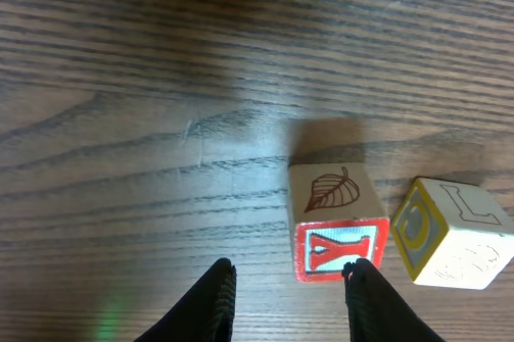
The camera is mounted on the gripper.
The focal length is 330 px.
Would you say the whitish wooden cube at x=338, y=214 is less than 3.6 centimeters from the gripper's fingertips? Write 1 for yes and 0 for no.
1
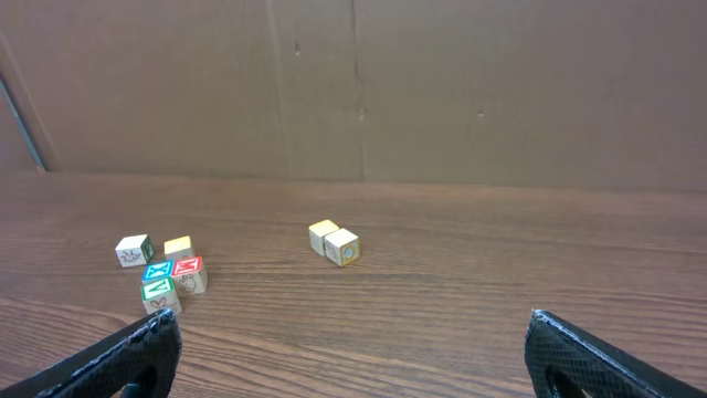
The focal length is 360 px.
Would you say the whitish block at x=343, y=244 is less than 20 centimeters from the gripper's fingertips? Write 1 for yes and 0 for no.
0
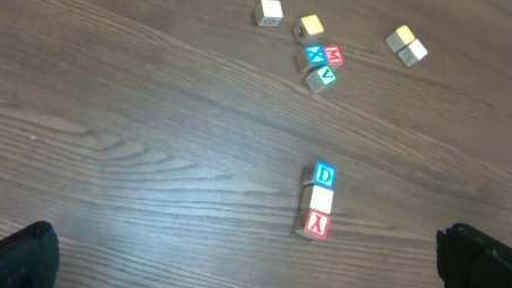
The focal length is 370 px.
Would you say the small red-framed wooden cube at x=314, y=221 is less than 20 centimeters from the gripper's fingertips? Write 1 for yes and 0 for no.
0
